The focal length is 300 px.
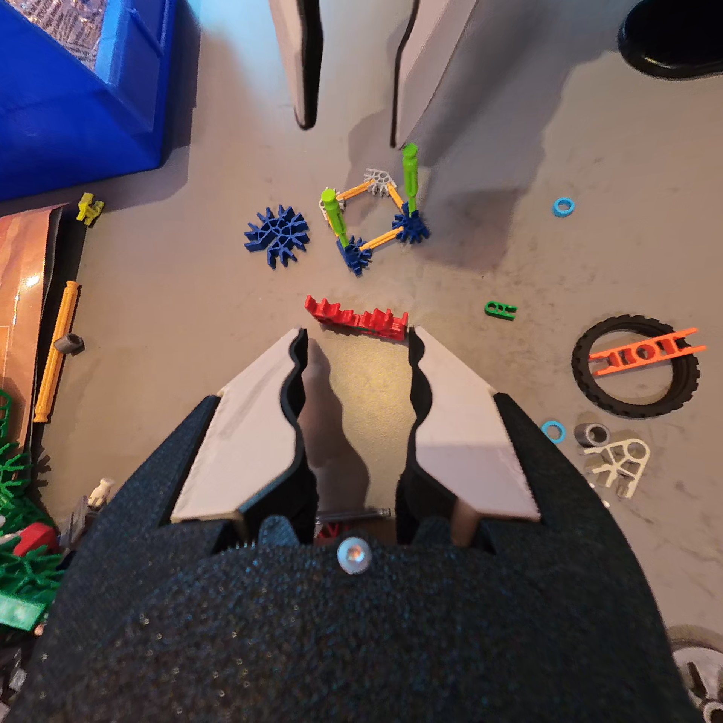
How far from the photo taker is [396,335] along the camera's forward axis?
14.9cm

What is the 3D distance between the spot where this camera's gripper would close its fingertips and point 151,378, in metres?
0.122

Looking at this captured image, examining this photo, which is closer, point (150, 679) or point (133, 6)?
point (150, 679)

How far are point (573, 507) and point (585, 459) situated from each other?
85mm

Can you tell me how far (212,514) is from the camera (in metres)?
0.061

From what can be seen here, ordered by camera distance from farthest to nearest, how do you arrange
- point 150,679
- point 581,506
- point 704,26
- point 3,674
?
point 704,26 → point 3,674 → point 581,506 → point 150,679

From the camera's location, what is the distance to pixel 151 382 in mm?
170

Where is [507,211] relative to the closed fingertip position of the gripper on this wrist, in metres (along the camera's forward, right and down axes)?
(0.010, 0.078, -0.064)

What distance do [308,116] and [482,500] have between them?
0.484 ft

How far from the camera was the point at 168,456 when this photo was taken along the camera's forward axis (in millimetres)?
73

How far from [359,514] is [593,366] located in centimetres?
12.4

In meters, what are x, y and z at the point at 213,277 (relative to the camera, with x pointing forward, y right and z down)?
(0.180, -0.088, -0.050)

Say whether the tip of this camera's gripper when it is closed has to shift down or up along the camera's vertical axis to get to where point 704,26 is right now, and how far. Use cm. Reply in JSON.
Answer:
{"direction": "up", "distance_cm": 16.2}

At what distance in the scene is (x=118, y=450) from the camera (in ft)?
0.536

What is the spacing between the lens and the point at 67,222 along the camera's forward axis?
20.9 cm

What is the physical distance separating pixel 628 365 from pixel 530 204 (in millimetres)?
94

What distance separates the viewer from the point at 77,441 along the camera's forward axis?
0.553 ft

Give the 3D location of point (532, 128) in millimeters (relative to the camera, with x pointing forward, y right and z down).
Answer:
(170, 96, -131)

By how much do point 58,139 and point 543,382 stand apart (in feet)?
0.982

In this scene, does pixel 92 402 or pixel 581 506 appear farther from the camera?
pixel 92 402

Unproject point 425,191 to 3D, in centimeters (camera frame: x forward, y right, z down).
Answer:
(17.2, 3.6, -9.6)

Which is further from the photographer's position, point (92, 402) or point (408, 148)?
point (92, 402)

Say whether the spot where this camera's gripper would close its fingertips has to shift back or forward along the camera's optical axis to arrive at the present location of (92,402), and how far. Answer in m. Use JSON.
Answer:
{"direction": "forward", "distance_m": 0.021}

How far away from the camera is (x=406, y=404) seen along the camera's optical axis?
146mm

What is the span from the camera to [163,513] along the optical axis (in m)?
0.061

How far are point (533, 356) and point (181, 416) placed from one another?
18.1 cm

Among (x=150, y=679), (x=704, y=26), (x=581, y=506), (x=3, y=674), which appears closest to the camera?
(x=150, y=679)
